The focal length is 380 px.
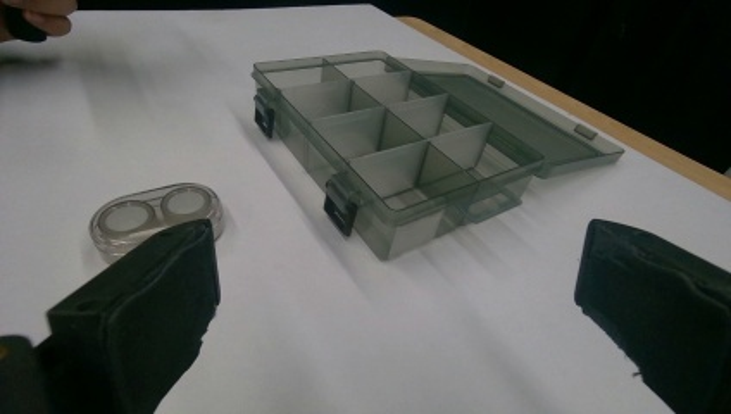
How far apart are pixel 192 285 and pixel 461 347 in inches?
5.78

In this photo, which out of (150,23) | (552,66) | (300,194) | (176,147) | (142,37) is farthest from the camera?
(552,66)

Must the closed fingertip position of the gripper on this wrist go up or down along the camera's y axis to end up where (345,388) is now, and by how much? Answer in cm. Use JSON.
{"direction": "down", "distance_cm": 7.3}

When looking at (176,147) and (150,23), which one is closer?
(176,147)

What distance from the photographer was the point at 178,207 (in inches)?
8.17

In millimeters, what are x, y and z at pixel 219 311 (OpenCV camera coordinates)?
(-71, 51, 182)

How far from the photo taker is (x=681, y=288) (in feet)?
0.207

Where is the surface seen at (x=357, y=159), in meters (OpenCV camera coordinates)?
(-0.004, -0.027, 0.219)

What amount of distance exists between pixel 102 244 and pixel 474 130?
9.33 inches

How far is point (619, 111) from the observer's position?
1.442m

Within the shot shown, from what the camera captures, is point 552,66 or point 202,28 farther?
point 552,66

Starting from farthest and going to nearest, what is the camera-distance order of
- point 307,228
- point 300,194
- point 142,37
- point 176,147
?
point 142,37 > point 176,147 > point 300,194 > point 307,228

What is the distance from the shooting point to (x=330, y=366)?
0.553ft

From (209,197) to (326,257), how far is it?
7.6 cm

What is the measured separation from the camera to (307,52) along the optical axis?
0.445m

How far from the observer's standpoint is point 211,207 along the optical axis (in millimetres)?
211

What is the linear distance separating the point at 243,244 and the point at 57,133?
17.9 centimetres

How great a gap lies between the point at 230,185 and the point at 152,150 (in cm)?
6.9

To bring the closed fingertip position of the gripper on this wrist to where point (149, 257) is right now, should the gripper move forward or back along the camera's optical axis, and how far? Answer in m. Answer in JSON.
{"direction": "back", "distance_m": 0.044}

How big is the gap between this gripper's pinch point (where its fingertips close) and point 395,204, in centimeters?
14.2

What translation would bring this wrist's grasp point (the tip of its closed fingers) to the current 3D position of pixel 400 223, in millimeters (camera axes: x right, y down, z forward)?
(10, 2, 84)

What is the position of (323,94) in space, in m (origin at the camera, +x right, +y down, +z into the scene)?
(-0.033, -0.089, 0.295)

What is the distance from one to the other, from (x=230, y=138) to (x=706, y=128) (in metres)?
1.713

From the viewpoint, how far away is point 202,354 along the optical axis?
0.542 ft

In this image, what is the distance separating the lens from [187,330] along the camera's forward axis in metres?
0.073

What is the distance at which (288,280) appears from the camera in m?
0.201

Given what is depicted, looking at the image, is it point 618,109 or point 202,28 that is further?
point 618,109
